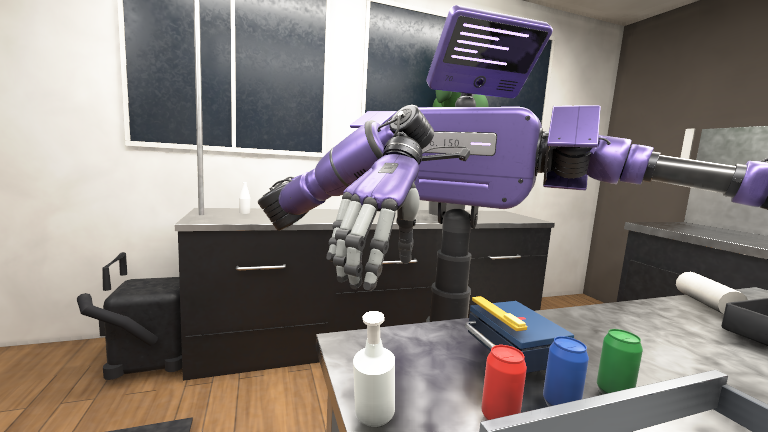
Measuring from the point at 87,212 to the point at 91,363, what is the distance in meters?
0.872

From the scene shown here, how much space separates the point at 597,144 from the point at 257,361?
1.953 metres

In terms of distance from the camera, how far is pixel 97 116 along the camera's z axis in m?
2.063

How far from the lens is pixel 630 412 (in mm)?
481

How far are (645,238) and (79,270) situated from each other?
360.4 centimetres

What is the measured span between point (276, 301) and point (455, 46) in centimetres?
158.3

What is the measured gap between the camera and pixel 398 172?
28.96 inches

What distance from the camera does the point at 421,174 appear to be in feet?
4.103

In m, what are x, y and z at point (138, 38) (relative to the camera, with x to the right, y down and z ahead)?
(-1.428, -1.032, 2.058)

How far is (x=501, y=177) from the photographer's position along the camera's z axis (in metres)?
1.134

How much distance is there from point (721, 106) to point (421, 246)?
2407 mm

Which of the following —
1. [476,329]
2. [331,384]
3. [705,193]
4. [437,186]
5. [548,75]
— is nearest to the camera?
[331,384]

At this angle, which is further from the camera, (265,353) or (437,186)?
(265,353)

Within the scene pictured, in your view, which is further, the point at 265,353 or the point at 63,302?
the point at 63,302

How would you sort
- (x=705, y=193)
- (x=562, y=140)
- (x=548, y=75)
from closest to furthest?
1. (x=562, y=140)
2. (x=705, y=193)
3. (x=548, y=75)

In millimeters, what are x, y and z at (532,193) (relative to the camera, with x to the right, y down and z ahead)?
(1338, -203, 3189)

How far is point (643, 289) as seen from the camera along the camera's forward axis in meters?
2.347

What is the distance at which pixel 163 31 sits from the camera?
6.861ft

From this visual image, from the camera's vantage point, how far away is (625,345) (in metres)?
0.582

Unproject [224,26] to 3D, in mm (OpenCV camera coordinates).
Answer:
(-986, -1172, 2188)

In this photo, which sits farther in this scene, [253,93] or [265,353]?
[253,93]

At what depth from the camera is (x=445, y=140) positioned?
1.188m

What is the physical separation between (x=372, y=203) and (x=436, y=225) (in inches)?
62.41
